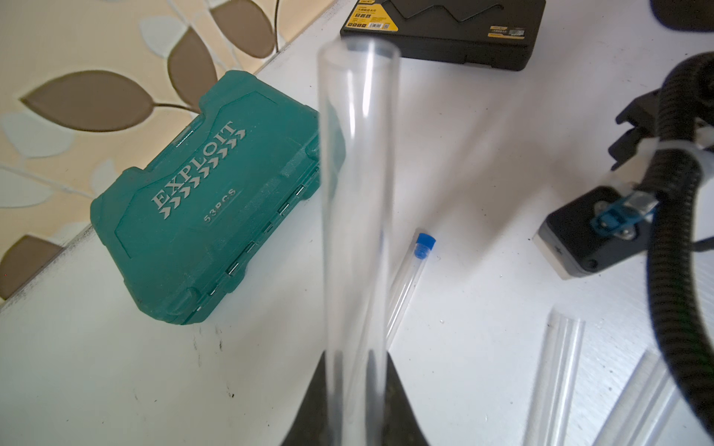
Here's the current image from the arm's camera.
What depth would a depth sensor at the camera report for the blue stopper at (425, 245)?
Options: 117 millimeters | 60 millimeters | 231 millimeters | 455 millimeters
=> 231 millimeters
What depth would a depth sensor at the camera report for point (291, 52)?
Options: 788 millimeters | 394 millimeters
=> 394 millimeters
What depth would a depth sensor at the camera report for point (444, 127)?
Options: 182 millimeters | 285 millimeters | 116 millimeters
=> 285 millimeters
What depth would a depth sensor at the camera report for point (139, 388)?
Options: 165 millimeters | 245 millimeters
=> 245 millimeters
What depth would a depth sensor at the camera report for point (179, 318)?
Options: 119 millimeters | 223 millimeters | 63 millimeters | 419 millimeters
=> 223 millimeters
